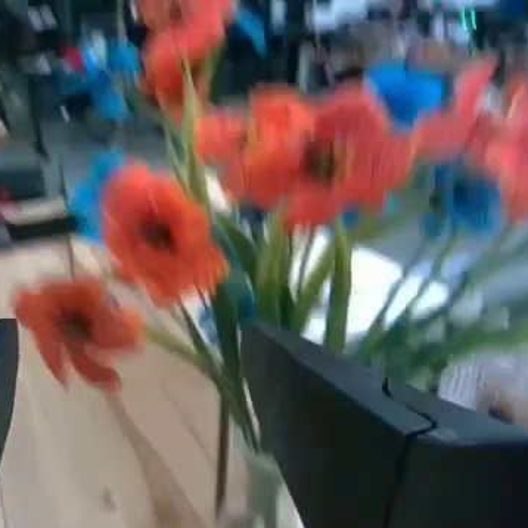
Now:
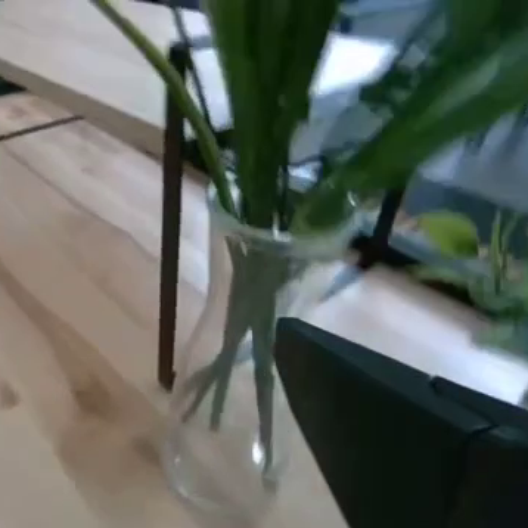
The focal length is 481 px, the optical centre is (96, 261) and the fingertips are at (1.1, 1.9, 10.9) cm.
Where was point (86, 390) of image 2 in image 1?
[163, 510]
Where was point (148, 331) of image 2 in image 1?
[214, 468]
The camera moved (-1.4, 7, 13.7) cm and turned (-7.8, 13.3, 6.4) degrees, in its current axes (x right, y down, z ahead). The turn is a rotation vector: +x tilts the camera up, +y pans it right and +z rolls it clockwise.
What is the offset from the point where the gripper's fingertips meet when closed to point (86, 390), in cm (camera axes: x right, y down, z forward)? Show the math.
In image 1: (163, 510)
Lens distortion: small
With the camera's turn undone = (163, 510) rotated by (7.8, -13.3, -6.4) degrees = (72, 428)
Disparity in y = 428 − 390 = 38 px
Pixels from centre = 428 − 261 = 167 px
Depth = (focal length × move down − pixels from centre × move ahead) ÷ disparity = (481 × 7 − 167 × 13.7) ÷ 38 = (3367 − 2287.9) ÷ 38 = 1079.1 ÷ 38 = 28.4 cm
Right of the camera = (x − centre x) × depth ÷ focal length = (86 − 96) × 28.4 ÷ 481 = -0.6 cm
Down from the camera = (y − centre y) × depth ÷ focal length = (390 − 261) × 28.4 ÷ 481 = 7.6 cm
Offset = (right, down, depth) − fingertips = (-0.6, 7.6, 28.4) − (1.1, 1.9, 10.9) = (-1.7, 5.7, 17.5) cm
Between the fingers? no
